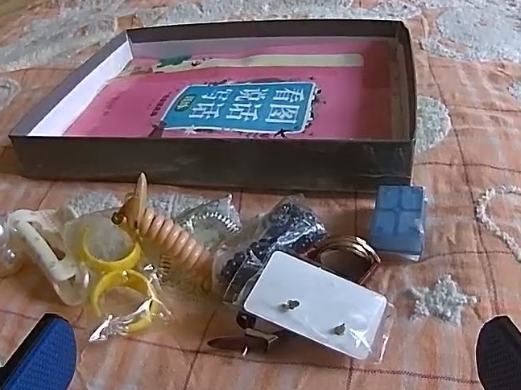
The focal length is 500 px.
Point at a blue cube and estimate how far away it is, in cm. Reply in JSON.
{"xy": [399, 218], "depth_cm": 27.8}
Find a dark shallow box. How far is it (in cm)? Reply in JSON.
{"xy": [217, 166], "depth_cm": 32.6}
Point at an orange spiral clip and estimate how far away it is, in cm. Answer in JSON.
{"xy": [169, 240], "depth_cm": 27.4}
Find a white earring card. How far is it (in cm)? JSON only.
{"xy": [318, 304], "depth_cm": 23.3}
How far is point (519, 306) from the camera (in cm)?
23.4
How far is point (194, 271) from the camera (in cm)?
27.4
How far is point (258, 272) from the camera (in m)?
0.26
